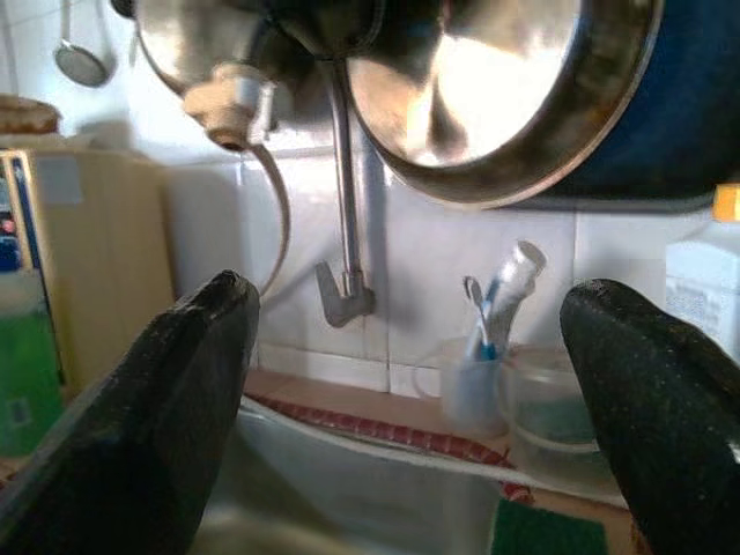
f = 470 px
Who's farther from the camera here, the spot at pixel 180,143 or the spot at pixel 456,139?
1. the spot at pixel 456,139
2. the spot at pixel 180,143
2.
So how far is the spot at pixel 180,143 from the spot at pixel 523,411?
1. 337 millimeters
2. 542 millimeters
2.
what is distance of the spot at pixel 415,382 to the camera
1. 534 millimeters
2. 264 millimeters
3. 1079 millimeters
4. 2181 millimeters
1.
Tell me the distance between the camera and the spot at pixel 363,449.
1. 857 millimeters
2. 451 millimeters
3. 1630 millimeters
2.
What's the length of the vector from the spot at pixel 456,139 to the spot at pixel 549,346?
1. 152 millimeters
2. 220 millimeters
2.
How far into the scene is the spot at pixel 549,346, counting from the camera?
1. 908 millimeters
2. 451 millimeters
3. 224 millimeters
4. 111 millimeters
2.
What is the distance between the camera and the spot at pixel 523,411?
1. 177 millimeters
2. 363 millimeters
2.
